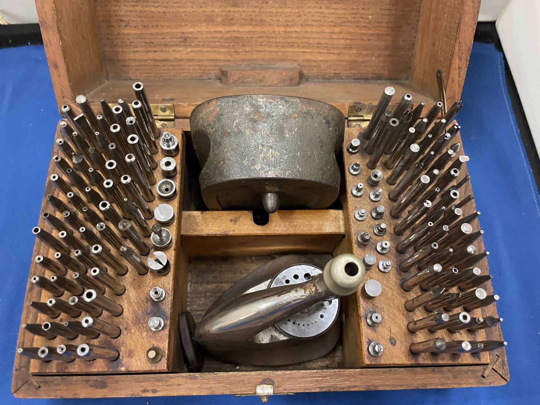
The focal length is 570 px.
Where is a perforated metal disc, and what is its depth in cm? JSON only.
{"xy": [312, 314], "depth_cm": 27.6}
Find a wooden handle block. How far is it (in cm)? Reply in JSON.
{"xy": [261, 75], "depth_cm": 32.4}
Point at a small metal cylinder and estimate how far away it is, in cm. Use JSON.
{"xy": [142, 157], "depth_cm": 26.2}
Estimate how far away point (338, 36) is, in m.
0.329
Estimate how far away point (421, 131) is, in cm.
27.0
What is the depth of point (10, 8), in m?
0.416
